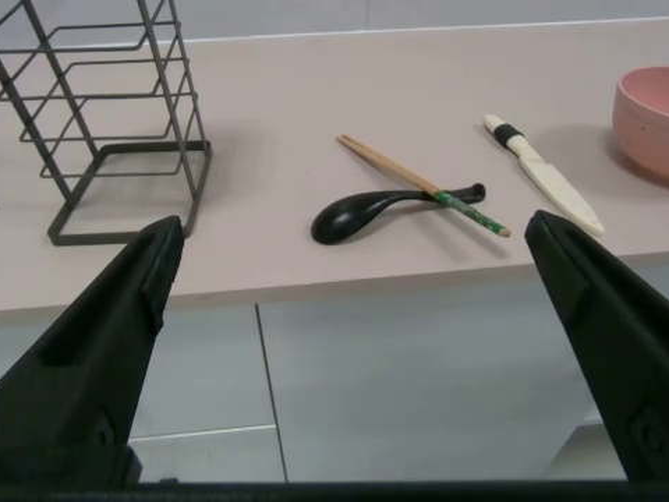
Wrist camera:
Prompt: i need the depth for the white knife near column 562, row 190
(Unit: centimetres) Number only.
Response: 42.0

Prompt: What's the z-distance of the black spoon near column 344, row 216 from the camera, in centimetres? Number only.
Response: 36.9

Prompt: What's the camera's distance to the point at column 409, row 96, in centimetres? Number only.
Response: 60.0

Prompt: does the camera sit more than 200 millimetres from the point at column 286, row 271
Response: Yes.

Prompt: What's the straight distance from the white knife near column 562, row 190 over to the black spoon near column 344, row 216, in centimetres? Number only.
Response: 20.7

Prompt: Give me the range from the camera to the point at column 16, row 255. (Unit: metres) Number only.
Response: 0.377

